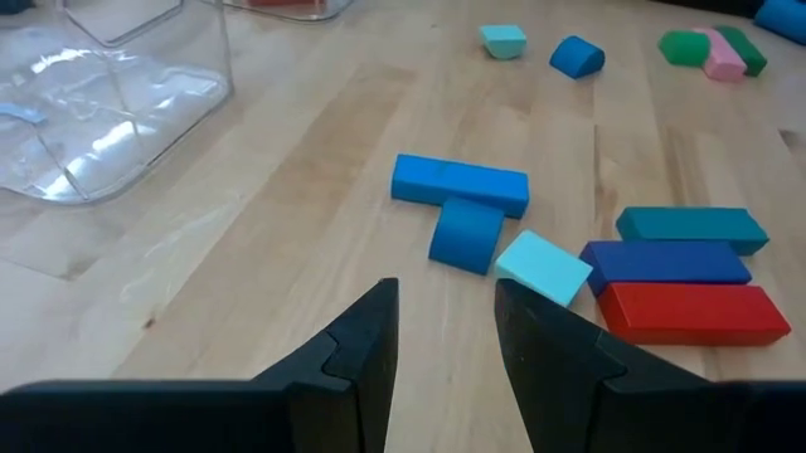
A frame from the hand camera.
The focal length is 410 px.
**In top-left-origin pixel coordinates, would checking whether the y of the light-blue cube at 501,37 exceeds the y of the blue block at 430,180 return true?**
No.

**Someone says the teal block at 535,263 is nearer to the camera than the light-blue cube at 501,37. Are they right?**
Yes.

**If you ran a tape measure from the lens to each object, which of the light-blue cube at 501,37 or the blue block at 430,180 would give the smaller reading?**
The blue block.

